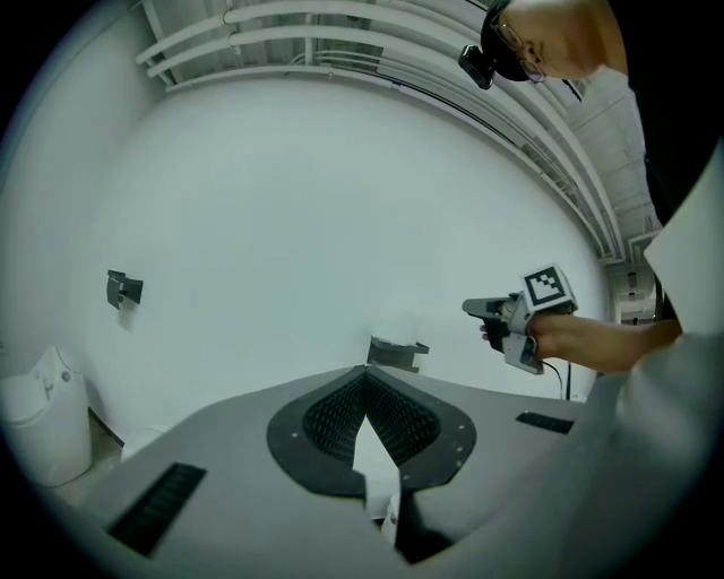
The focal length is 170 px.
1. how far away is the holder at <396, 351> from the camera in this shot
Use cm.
52.3 cm
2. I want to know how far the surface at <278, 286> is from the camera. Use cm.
51.5 cm
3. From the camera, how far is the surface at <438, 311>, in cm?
61.8 cm
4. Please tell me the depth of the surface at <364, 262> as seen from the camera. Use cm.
58.1 cm
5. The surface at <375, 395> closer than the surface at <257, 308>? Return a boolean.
true
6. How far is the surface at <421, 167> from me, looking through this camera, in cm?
69.1 cm
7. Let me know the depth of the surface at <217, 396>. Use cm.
42.8 cm
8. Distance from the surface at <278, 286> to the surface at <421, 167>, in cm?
80.7 cm
